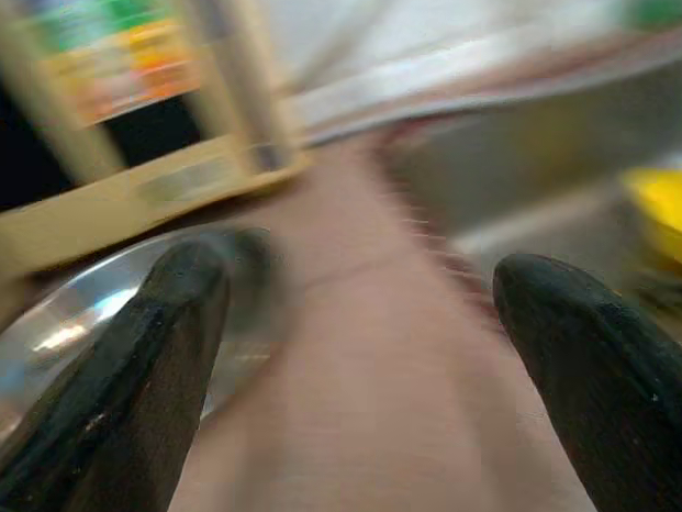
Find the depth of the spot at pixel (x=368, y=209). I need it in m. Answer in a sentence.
In camera coordinates, the spot at pixel (x=368, y=209) has a depth of 0.299 m.

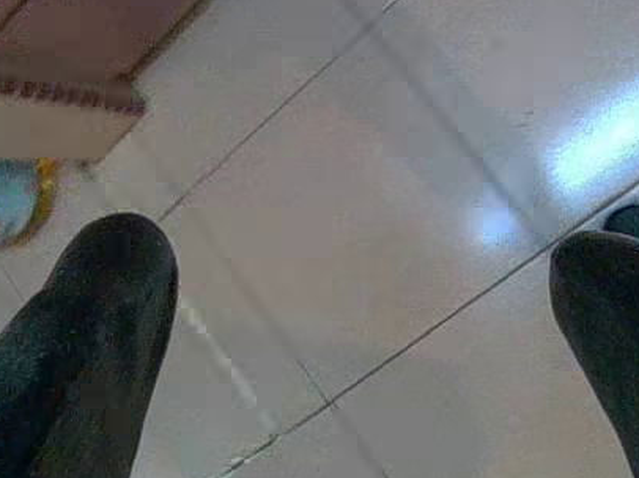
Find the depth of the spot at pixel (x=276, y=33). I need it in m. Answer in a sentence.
In camera coordinates, the spot at pixel (x=276, y=33) has a depth of 0.695 m.

